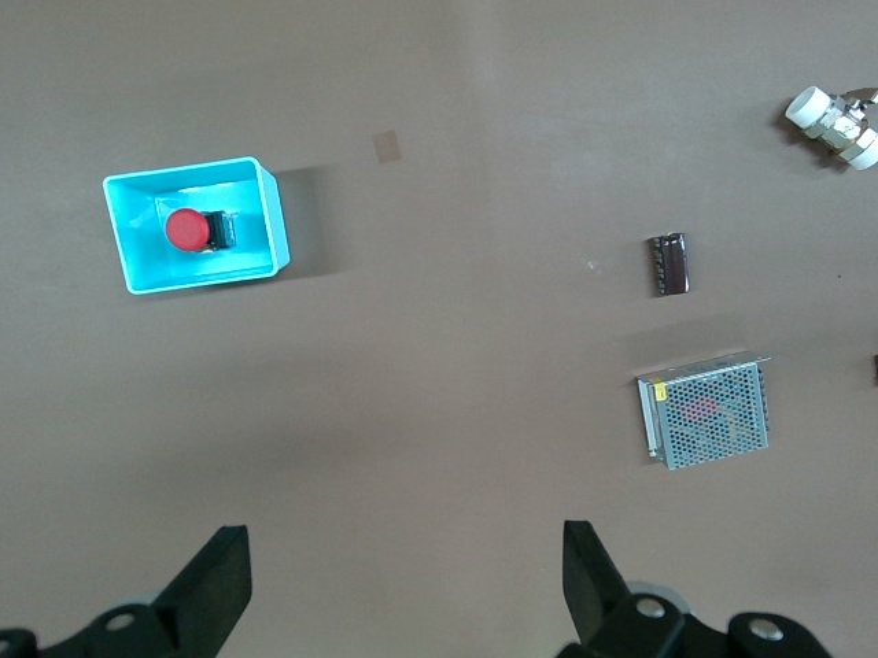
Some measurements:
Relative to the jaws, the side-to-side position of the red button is 22.0 centimetres to the left.
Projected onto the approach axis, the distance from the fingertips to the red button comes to 32.3 centimetres.
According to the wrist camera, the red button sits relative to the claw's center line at 12.9 centimetres up.
